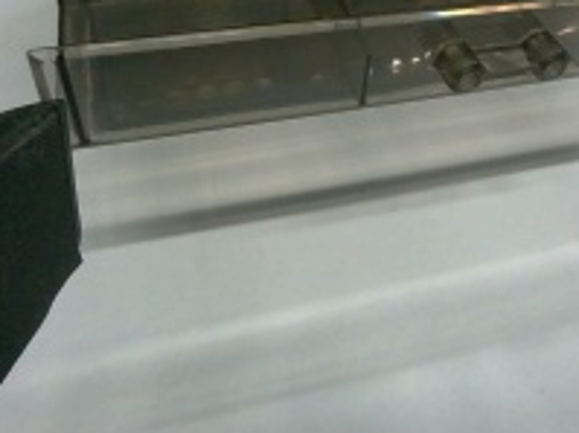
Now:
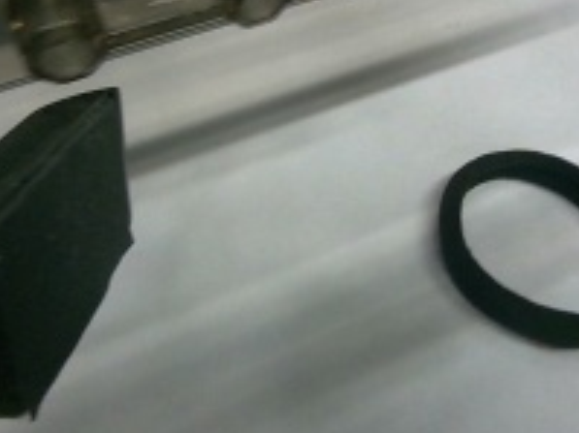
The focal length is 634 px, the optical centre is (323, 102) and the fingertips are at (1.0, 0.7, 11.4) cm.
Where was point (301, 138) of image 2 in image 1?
[502, 186]
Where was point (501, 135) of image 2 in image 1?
out of view
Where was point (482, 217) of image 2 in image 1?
out of view
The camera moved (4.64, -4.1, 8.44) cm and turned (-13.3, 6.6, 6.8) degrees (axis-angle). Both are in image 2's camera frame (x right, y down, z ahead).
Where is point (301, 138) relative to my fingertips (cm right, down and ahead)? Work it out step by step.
Match in image 1: (502, 186)
Lens distortion: small
Corrected for the turn = (502, 186) rotated by (13.3, -6.6, -6.8) degrees = (425, 21)
Shift in x = 425 - 301 = 124 px
Pixels from centre = 425 - 323 = 102 px
Depth = (focal length * move right - pixels from centre * move ahead) / shift = (634 * 4.64 - 102 * 8.44) / 124 = (2941.76 - 860.88) / 124 = 2080.88 / 124 = 16.8 cm
Right of the camera = (x - centre x) * depth / focal length = (301 - 323) * 16.8 / 634 = -0.6 cm
Down from the camera = (y - centre y) * depth / focal length = (138 - 102) * 16.8 / 634 = 1.0 cm
From the fingertips = (right, down, depth) - fingertips = (-0.6, 1.0, 16.8) - (1.0, 0.7, 11.4) = (-1.6, 0.3, 5.4) cm
Would the fingertips close on that exact spot? no
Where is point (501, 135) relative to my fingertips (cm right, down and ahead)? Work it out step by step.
Match in image 1: out of view, so can't triangulate
Estimated depth: about 16.8 cm
Right of the camera = (x - centre x) * depth / focal length = (501 - 323) * 16.8 / 634 = 4.7 cm
Down from the camera = (y - centre y) * depth / focal length = (135 - 102) * 16.8 / 634 = 0.9 cm
From the fingertips = (right, down, depth) - fingertips = (4.7, 0.9, 16.8) - (1.0, 0.7, 11.4) = (3.7, 0.2, 5.4) cm
Would the fingertips close on that exact spot? no
